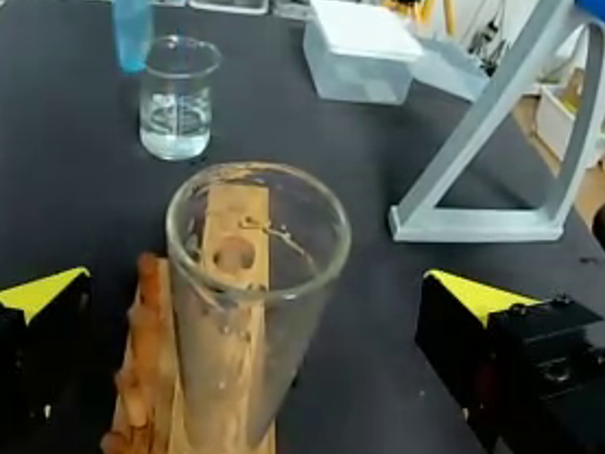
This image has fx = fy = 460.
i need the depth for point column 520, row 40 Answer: 24.3 centimeters.
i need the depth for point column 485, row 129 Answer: 27.9 centimeters.
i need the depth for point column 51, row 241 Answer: 27.8 centimeters.
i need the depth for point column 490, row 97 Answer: 26.8 centimeters.
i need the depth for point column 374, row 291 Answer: 31.0 centimeters.
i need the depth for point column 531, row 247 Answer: 36.5 centimeters.
